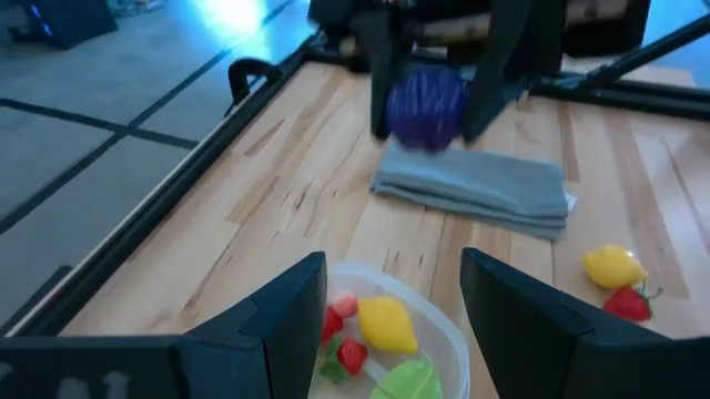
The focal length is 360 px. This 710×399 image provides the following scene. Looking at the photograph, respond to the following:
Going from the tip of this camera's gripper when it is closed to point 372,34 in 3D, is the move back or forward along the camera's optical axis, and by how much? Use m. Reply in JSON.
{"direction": "forward", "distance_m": 0.105}

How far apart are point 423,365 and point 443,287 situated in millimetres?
106

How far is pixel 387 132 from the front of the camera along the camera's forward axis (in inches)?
7.85

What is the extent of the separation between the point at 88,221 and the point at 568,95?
74.55 inches

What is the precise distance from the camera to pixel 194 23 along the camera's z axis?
10.546ft

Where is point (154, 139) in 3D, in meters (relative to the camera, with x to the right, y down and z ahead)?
(-1.163, -0.367, 2.036)

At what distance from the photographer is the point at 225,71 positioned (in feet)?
8.484

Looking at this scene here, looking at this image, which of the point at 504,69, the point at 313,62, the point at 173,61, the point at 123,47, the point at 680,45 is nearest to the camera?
the point at 504,69

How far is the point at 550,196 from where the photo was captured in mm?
439

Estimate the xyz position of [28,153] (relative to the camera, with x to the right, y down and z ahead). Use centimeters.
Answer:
(-180.9, -27.3, 194.7)

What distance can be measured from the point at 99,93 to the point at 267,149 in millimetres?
2546

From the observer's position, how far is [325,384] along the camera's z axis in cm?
30.3

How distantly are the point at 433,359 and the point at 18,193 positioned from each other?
2247mm

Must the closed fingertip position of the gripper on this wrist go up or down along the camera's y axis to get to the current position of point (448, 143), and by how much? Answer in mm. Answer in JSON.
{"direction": "up", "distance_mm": 49}

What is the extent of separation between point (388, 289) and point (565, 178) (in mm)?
321

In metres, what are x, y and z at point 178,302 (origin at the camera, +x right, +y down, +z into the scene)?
(-0.181, 0.099, 0.358)

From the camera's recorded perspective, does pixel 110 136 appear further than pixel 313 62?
Yes

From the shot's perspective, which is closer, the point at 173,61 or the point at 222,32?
the point at 173,61

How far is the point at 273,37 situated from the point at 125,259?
118.96 inches

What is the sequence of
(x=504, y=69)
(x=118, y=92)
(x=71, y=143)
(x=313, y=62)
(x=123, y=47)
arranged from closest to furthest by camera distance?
(x=504, y=69) < (x=313, y=62) < (x=71, y=143) < (x=118, y=92) < (x=123, y=47)

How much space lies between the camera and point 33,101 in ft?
7.567

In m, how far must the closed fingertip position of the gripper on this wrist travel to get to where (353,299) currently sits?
0.228

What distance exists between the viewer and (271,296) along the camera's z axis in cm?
7.4

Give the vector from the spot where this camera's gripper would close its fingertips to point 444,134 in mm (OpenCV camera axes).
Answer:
(32, -53, 69)

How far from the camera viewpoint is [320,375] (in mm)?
307

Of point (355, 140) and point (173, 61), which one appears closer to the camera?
point (355, 140)

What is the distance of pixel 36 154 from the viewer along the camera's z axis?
1939 mm
